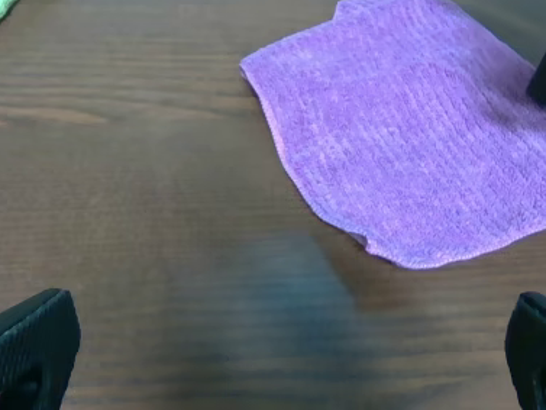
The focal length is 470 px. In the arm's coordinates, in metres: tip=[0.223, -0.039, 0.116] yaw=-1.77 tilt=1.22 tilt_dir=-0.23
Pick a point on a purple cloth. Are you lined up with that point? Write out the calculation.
Purple cloth: pixel (435, 164)
Where the gripper would land if lowered vertically: below the picture
Error right in the picture ≈ 0.107 m
Error up in the picture ≈ 0.161 m
Picture right, in the arm's axes = (cos(yaw), sin(yaw)) = (cos(-1.77), sin(-1.77)) = (-0.198, -0.980)
Picture up, in the arm's axes = (-sin(yaw), cos(yaw)) = (0.980, -0.198)
Move = error right × picture right + error up × picture up = 0.107 × (-0.198, -0.980) + 0.161 × (0.980, -0.198) = (0.137, -0.137) m
Goal = tip + move = (0.223, -0.039) + (0.137, -0.137) = (0.360, -0.176) m
Length of the move = √(0.137² + (-0.137)²) = 0.194 m
Lined up (within 0.02 m)? 0.194 ≥ 0.02, so no
